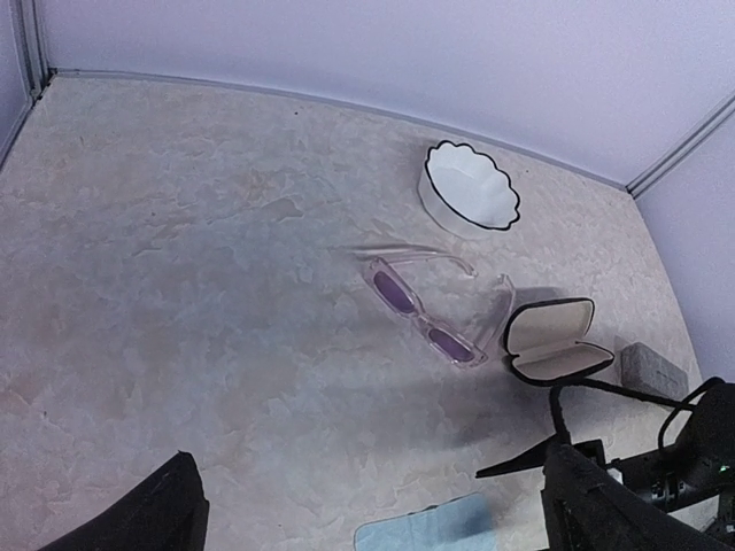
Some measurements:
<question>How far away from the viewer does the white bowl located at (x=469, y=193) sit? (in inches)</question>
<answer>20.8 inches</answer>
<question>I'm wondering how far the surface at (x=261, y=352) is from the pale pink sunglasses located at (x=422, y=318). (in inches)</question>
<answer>6.2 inches</answer>
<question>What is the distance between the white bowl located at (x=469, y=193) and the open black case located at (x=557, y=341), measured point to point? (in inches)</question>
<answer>8.9 inches</answer>
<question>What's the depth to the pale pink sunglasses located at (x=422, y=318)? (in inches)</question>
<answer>15.4 inches</answer>
